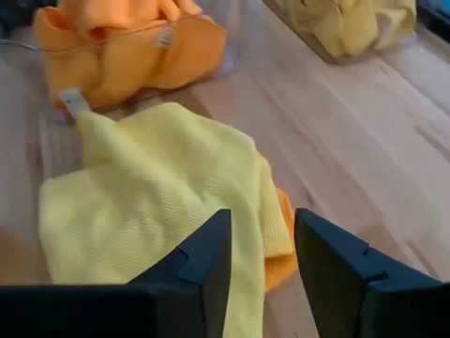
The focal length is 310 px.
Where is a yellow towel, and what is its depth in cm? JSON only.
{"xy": [354, 26], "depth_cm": 34.4}
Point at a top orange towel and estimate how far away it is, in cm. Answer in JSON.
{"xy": [123, 46], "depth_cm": 29.2}
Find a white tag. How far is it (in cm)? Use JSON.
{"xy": [70, 97], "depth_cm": 31.2}
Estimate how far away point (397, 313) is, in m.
0.05
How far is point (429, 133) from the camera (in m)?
0.31
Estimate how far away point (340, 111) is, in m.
0.33
